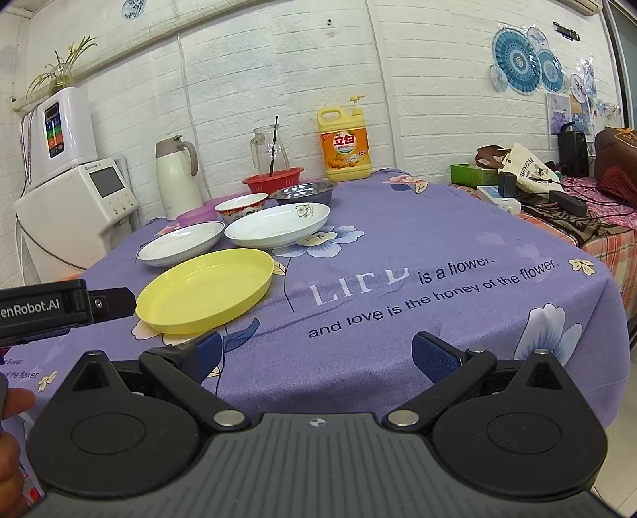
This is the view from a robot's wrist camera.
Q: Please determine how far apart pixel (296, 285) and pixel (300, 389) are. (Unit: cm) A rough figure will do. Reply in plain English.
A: Close to 15 cm.
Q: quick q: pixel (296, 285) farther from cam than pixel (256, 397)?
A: yes
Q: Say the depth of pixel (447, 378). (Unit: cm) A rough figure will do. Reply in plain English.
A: 7 cm, roughly.
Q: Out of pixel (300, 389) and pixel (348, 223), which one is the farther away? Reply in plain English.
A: I think pixel (348, 223).
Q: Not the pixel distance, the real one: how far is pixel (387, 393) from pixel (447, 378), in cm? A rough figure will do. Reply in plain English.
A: Approximately 14 cm.
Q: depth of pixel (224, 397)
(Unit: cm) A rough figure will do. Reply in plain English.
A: Approximately 19 cm.
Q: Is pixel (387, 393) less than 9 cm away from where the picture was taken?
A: no
